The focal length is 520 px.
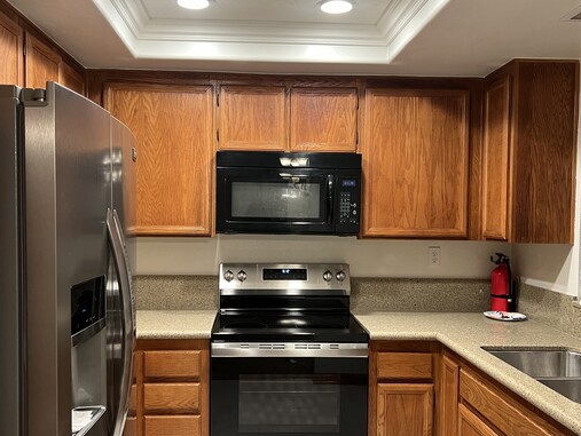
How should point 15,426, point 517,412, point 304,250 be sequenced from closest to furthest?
point 15,426
point 517,412
point 304,250

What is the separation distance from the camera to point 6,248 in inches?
43.2

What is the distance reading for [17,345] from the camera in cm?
110

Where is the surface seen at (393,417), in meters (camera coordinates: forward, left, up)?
(2.55, -0.50, -0.98)

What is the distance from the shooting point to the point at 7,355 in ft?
3.62

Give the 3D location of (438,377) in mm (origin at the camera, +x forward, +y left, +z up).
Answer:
(2531, -713, -770)

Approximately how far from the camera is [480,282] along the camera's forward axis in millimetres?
3160

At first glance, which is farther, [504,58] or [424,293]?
[424,293]

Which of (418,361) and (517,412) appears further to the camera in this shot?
(418,361)

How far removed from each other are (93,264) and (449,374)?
1.75 metres

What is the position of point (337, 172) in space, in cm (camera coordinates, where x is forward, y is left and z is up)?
(275, -25, 24)

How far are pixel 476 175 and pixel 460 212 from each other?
218 millimetres

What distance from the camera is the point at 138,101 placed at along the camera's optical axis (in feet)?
9.03

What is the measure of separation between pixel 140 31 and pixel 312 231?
130 cm

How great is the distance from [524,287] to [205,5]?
224 centimetres

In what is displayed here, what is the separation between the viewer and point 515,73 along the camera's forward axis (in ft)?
8.38

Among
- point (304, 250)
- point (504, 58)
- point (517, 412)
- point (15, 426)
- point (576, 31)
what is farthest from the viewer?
point (304, 250)

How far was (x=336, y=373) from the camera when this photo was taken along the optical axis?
252 cm

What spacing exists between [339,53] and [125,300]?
1.69 m

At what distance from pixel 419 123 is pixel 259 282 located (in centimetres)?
125

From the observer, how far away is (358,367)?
8.27ft

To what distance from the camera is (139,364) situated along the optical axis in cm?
245

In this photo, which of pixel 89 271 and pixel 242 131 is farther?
pixel 242 131
